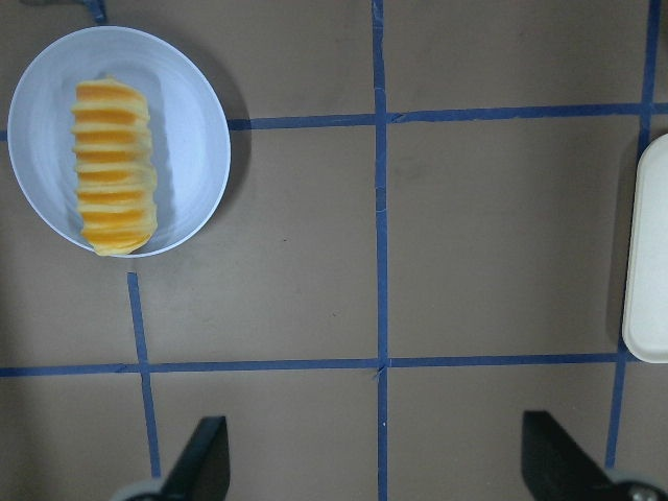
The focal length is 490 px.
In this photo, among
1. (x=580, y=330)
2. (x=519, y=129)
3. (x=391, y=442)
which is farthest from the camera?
(x=391, y=442)

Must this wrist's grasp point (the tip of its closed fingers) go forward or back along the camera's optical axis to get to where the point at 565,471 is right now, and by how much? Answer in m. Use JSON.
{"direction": "back", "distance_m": 0.042}

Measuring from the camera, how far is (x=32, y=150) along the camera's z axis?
444mm

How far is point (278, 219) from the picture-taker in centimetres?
46.5

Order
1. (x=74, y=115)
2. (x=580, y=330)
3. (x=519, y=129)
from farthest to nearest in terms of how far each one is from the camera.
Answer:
(x=580, y=330) → (x=519, y=129) → (x=74, y=115)

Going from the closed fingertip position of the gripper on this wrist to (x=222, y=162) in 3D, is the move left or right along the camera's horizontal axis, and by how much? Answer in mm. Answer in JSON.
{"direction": "left", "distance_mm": 113}

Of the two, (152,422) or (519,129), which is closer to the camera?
(519,129)

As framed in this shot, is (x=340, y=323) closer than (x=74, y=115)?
No

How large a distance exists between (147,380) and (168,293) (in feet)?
0.323

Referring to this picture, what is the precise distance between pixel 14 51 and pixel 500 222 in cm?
47.7

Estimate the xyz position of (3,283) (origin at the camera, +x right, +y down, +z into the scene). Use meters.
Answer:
(-0.336, 0.033, 0.487)

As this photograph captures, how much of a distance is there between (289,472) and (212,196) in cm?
30.6

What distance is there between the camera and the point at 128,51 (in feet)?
1.403

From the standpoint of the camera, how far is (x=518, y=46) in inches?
16.72

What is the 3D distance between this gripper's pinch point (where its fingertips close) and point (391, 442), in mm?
384

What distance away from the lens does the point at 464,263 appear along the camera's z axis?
1.537 ft

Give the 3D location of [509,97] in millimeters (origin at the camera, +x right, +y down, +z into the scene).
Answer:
(155, -137, 434)

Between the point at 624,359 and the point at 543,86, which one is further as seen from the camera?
the point at 624,359

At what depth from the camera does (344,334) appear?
1.601ft

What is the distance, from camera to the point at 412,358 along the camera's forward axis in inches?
19.36

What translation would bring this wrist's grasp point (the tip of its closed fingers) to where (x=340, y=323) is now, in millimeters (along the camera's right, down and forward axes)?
(-7, 15, 325)

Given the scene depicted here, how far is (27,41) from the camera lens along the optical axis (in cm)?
43.9

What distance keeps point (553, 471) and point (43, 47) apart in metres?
0.512

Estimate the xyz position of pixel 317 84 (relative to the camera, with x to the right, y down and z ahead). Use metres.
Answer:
(-0.017, -0.150, 0.437)

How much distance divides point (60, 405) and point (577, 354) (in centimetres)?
54.0

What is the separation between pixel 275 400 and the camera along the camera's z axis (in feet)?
1.660

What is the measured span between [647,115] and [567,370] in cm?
25.3
